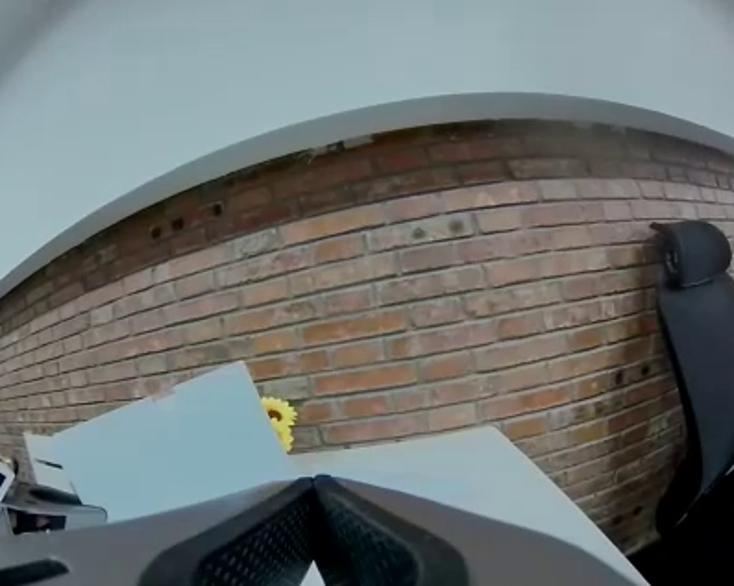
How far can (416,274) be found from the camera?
0.605 meters

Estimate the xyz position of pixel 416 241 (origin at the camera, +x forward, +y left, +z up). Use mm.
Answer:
(610, -107, 111)

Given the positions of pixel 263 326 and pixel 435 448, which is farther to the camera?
pixel 263 326

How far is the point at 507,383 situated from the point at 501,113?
58.7 cm

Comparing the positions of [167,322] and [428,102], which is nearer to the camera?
[428,102]

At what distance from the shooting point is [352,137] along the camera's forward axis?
581 millimetres

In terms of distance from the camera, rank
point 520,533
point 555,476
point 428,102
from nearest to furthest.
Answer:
point 520,533 → point 428,102 → point 555,476

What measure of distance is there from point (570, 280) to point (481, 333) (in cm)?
25.7

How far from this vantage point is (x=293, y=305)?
1.961ft

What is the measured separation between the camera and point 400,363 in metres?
0.587

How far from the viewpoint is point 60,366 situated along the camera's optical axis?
58.2 centimetres

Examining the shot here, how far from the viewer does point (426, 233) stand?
0.611 meters

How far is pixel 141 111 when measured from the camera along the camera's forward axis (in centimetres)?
48.9

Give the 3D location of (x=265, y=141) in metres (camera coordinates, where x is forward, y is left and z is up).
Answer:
(0.513, 0.190, 0.308)

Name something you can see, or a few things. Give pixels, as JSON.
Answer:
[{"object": "raised cover", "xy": [180, 433]}]

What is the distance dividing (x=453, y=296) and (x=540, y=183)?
35.1 centimetres

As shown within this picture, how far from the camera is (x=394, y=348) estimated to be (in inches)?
23.23

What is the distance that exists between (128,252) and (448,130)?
874 mm
